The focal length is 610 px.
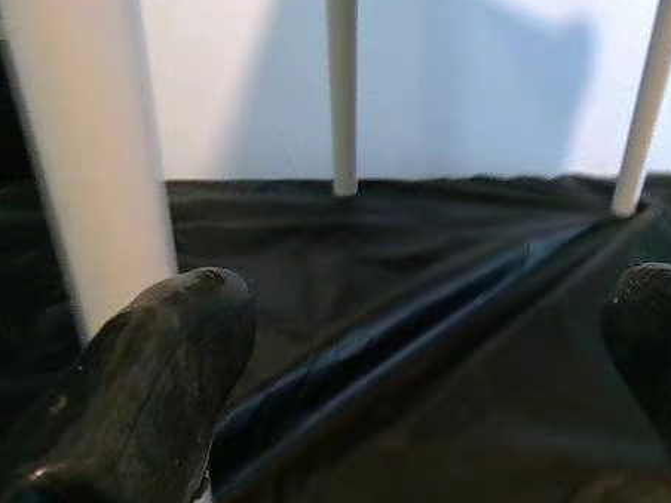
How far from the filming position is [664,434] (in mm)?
79

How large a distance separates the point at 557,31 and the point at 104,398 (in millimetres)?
830

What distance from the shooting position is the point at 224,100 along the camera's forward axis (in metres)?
0.744

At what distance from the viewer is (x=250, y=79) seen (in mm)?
740

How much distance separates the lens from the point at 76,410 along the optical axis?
2.44 inches

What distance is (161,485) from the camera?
6.7 cm

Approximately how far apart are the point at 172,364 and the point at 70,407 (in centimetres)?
1.2

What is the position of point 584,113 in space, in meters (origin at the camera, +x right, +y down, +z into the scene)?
(0.349, -0.194, 0.810)

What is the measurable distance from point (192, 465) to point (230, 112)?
0.709m

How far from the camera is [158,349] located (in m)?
0.071

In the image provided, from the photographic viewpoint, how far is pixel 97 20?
0.169 meters

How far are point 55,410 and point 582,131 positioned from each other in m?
0.866

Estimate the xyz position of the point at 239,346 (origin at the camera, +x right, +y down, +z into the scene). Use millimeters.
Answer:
(-15, 15, 95)

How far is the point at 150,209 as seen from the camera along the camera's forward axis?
0.199m

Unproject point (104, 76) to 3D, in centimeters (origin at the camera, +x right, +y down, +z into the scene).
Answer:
(-6.6, -5.0, 17.6)

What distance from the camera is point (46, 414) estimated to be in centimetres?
6.2

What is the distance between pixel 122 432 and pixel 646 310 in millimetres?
73

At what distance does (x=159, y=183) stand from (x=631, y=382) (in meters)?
0.161
